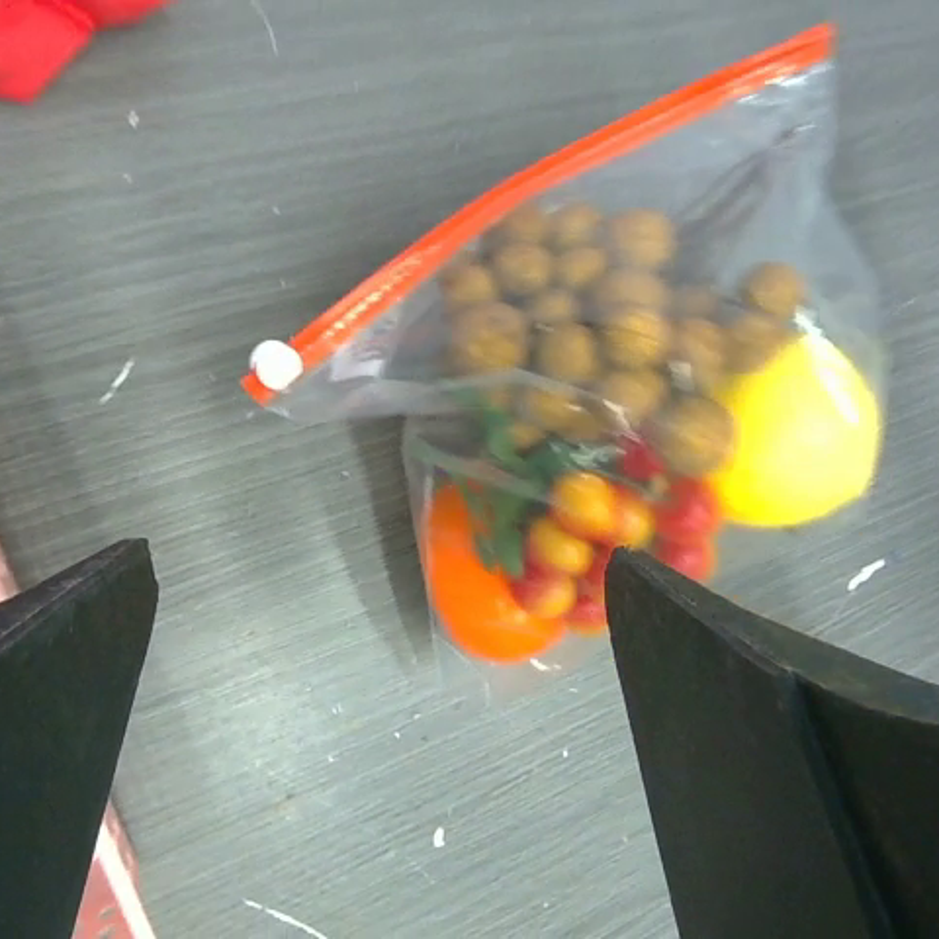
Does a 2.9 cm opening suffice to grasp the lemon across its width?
No
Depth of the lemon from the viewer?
27.7 cm
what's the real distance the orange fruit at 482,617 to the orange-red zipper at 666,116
20.6 cm
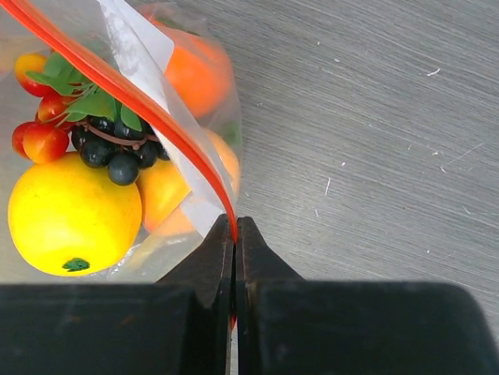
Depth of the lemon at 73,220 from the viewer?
20.6 cm
